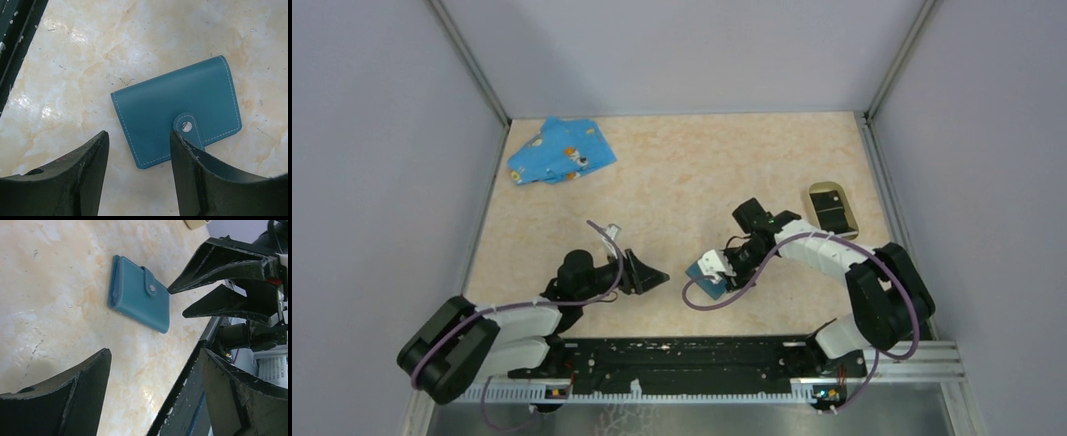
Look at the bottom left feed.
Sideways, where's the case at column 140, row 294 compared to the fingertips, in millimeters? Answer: Looks like 18 mm to the left.
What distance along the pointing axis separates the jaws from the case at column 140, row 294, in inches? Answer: I'd say 4.4 in.
